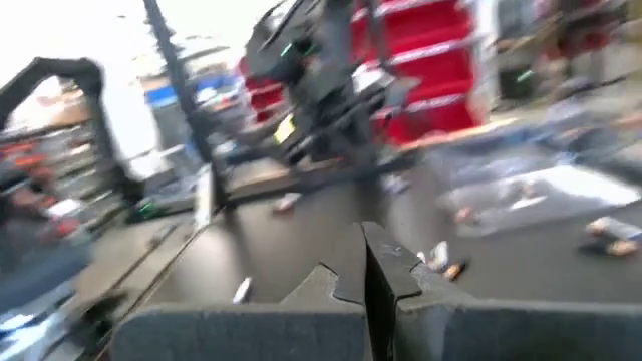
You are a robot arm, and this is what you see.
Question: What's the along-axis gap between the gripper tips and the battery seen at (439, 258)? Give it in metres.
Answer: Roughly 0.244 m ahead of the tips.

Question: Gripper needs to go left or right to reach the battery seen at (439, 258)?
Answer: I'm going with right.

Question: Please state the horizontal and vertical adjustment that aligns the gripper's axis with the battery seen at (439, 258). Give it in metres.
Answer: The gripper should go 0.128 m right and 0.168 m down.

